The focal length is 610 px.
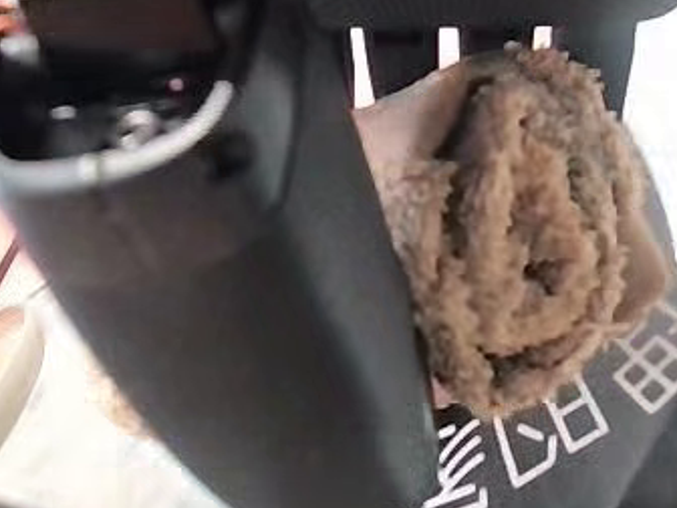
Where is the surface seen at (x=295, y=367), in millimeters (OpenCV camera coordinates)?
(-5, 12, 72)

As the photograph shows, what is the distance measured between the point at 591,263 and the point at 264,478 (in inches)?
2.05

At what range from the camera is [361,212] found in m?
0.07

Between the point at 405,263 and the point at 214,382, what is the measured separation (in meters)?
0.03

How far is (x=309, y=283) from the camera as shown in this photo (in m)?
0.07

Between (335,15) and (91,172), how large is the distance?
1.20 inches

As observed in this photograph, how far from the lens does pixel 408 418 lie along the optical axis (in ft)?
0.27

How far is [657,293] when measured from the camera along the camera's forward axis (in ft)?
0.30

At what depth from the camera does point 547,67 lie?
0.277 feet

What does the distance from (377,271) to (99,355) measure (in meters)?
0.03

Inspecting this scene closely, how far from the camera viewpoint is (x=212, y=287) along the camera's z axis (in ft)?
0.21

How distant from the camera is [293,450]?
8.1 cm

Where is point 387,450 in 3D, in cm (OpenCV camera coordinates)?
(0.7, 2.5, 8.3)

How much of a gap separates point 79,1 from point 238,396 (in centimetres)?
4.4

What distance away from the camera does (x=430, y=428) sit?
0.09 metres

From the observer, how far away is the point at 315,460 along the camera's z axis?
0.08 metres

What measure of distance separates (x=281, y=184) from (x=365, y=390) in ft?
0.10

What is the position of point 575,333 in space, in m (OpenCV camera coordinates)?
(0.034, 0.011, 0.085)
